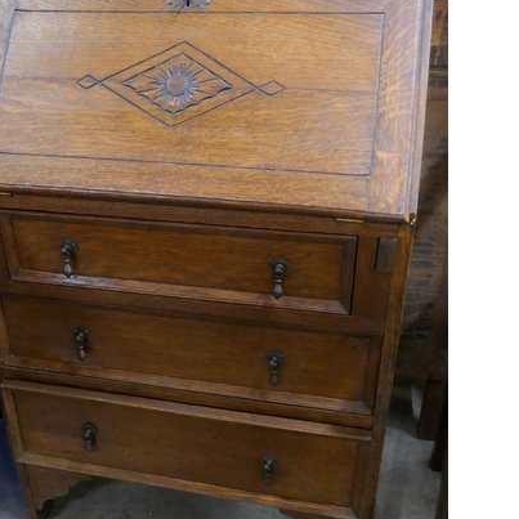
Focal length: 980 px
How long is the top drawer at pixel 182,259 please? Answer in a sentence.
The physical length of the top drawer at pixel 182,259 comes to roughly 57 cm.
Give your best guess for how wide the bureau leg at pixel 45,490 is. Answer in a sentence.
For the bureau leg at pixel 45,490, the width is 12 cm.
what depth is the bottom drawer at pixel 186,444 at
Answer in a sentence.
Measured from the camera, the bottom drawer at pixel 186,444 is 182 cm away.
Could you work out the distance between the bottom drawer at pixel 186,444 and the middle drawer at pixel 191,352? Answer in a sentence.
Measured point to point, the bottom drawer at pixel 186,444 and the middle drawer at pixel 191,352 are 21 cm apart.
